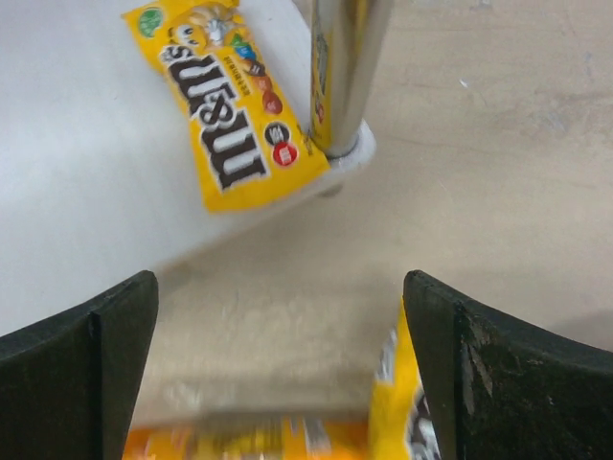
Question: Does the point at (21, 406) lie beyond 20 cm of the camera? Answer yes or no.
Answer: no

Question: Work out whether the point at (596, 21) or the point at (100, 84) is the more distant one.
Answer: the point at (596, 21)

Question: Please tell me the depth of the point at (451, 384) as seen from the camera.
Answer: roughly 10.9 cm

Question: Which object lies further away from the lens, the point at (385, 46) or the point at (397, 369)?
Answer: the point at (385, 46)

